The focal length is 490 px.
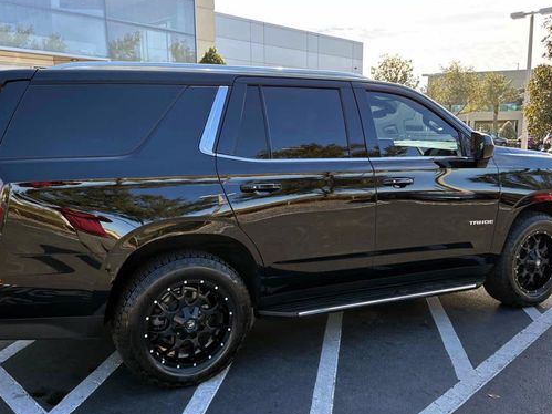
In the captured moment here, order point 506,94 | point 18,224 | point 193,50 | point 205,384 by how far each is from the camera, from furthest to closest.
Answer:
point 506,94 → point 193,50 → point 205,384 → point 18,224

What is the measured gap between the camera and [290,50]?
2934cm

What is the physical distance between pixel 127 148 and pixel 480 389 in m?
2.67

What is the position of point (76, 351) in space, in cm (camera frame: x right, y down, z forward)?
(-152, 110, 369)

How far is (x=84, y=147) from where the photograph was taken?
2.84 metres

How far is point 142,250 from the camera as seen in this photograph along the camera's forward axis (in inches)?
116

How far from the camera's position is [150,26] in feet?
43.5

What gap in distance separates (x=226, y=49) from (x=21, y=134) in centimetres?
2462

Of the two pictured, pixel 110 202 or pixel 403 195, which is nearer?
pixel 110 202

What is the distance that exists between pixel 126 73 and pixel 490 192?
2.94 metres

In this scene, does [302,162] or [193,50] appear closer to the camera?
[302,162]

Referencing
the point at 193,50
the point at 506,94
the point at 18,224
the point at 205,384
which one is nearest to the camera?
the point at 18,224

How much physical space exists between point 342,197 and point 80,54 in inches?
394

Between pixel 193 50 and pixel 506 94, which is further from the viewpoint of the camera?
pixel 506 94

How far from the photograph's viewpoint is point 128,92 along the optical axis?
3.01 metres

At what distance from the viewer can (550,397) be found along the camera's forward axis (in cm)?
305

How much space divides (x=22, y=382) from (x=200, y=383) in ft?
3.96

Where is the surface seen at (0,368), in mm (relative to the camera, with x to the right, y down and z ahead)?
(-1962, 1146, 3425)

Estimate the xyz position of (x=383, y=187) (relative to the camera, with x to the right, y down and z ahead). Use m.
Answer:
(0.77, -0.14, 3.59)

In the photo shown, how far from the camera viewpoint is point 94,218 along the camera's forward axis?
109 inches

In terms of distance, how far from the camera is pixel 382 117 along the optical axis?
3809mm

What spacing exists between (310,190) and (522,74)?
61.3m

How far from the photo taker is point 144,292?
2.91 m
